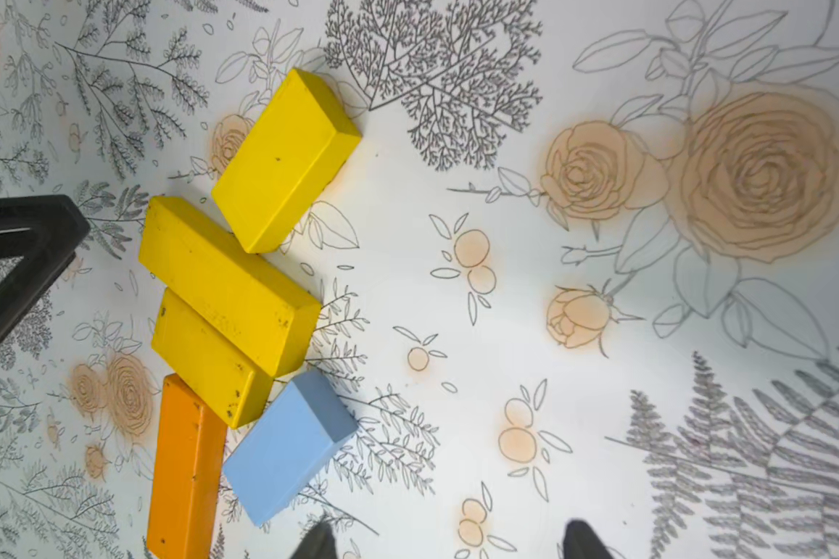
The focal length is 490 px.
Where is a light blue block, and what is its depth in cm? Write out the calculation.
Position in the image: (302, 428)
Edge pixels: (257, 421), (316, 473)
Apparent span = √((316 − 257)² + (473 − 421)²) = 79 px
Real span ≈ 3.1 cm
Distance from the camera = focal length × real span / apparent span = 490 × 3.1 / 79 = 19.2 cm
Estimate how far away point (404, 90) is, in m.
0.164
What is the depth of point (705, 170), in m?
0.126
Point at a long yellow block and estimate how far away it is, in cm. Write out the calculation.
Position in the image: (225, 280)
Edge pixels: (199, 314), (250, 253)
Apparent span = √((250 − 199)² + (314 − 253)²) = 80 px
Real span ≈ 3.4 cm
Distance from the camera = focal length × real span / apparent span = 490 × 3.4 / 80 = 20.8 cm
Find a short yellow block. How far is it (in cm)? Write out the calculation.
Position in the image: (302, 138)
Edge pixels: (234, 232), (333, 94)
Apparent span = √((333 − 234)² + (232 − 94)²) = 170 px
Real span ≈ 6.3 cm
Distance from the camera = focal length × real span / apparent span = 490 × 6.3 / 170 = 18.2 cm
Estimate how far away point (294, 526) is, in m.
0.210
